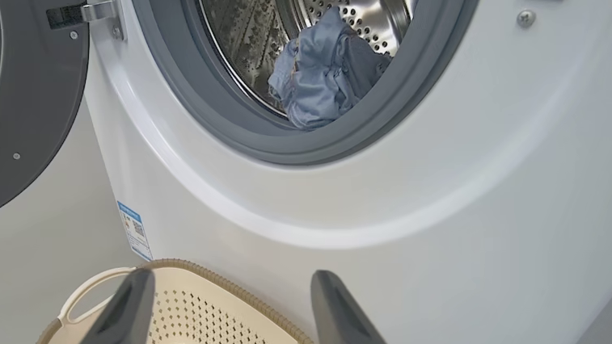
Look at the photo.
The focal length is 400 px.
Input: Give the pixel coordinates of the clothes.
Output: [323, 68]
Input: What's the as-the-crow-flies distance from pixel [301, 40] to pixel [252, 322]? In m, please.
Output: 0.300 meters
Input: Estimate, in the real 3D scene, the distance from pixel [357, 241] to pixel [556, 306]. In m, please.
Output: 0.134 meters
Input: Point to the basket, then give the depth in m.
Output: [222, 329], 0.474 meters
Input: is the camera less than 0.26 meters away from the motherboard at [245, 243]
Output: Not in frame
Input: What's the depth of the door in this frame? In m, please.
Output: 0.391 meters
